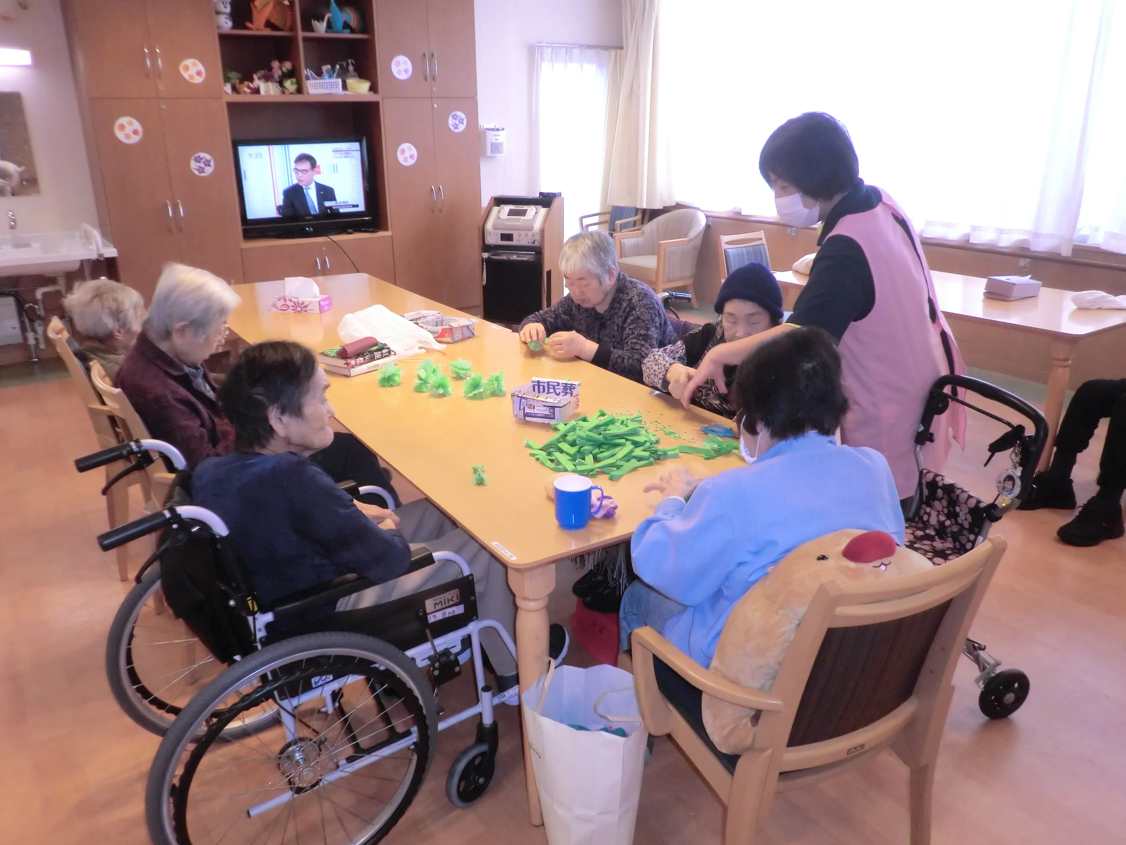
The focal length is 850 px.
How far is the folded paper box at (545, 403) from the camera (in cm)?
231.4
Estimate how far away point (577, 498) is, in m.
1.621
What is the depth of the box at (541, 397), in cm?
231.4
